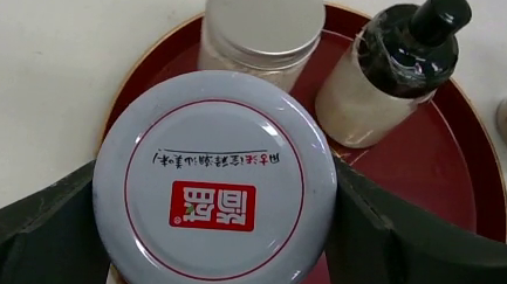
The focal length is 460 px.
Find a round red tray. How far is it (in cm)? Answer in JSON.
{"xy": [438, 161], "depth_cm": 36.8}
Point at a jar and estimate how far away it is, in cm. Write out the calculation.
Pixel: (264, 18)
Edge pixels: (207, 7), (319, 35)
Span in pixels = √((319 − 207)² + (35 − 7)²) = 115 px
Actual span ≈ 5.5 cm
Depth = focal length × actual span / span in pixels = 460 × 5.5 / 115 = 22.0 cm
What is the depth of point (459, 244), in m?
0.07
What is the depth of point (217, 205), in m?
0.11
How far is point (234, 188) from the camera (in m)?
0.11
